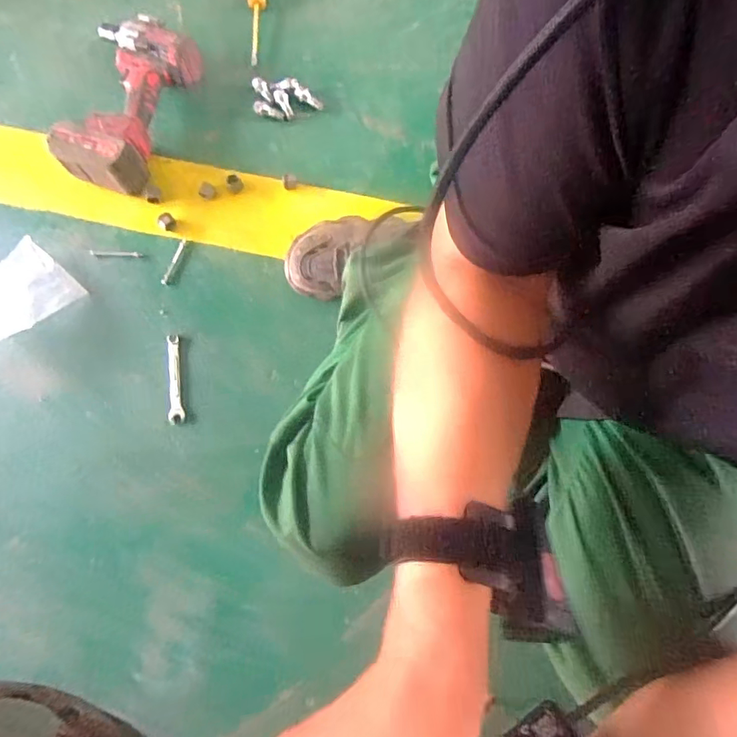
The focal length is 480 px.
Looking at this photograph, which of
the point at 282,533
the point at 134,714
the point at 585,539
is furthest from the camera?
the point at 134,714

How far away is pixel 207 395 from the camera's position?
25.88 inches

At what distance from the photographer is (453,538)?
0.223m

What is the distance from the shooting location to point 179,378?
66.1 centimetres

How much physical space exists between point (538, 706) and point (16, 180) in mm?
905

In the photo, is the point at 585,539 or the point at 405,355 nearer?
the point at 405,355

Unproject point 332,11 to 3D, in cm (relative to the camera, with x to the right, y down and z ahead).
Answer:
(-6.0, -59.1, 79.6)

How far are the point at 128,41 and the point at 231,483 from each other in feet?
2.201

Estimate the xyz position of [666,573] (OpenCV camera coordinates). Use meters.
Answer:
(0.189, 0.130, 0.305)

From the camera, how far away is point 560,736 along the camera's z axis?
243mm

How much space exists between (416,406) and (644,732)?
0.654 feet

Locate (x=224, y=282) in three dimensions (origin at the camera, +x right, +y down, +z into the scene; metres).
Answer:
(-0.206, -0.123, 0.688)

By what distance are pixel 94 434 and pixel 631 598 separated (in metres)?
0.628

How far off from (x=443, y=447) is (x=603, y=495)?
17.2 centimetres

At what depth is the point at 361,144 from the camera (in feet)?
2.397

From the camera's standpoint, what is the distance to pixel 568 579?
0.316 m

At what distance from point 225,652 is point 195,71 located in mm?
825

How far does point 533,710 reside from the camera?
0.256m

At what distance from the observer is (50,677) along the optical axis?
57.6cm

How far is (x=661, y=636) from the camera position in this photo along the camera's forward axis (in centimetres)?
27.7

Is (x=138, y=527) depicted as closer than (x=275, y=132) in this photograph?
Yes

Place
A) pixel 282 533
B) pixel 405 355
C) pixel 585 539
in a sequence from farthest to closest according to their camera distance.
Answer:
pixel 282 533 > pixel 585 539 > pixel 405 355

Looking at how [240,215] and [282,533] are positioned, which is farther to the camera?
[240,215]
